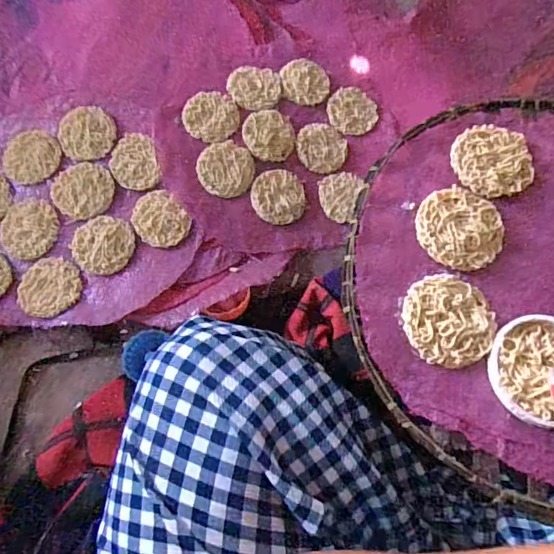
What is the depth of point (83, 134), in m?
0.642
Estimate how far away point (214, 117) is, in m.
0.662
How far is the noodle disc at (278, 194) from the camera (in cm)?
65.3
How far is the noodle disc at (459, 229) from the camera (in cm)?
42.6
